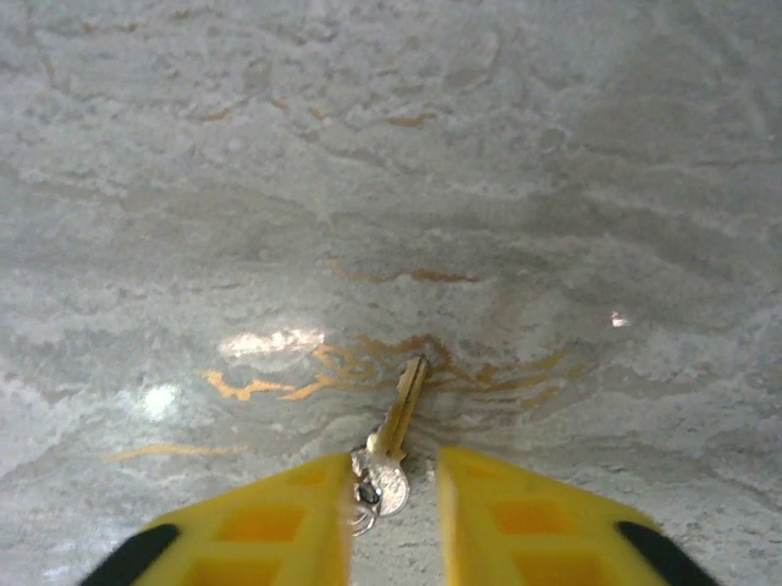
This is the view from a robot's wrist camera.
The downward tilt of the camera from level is 69°.
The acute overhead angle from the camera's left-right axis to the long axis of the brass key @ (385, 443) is 77°.
